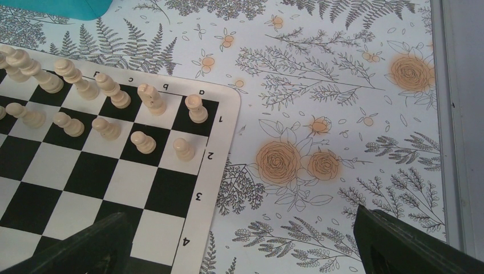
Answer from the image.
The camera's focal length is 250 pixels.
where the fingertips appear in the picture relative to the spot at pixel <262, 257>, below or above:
above
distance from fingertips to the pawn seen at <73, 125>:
0.206 metres
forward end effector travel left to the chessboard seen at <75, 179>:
0.103 metres
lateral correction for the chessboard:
0.153 metres to the left
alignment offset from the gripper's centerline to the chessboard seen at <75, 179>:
0.153 metres to the left / 0.052 metres down
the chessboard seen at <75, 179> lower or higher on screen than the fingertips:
higher
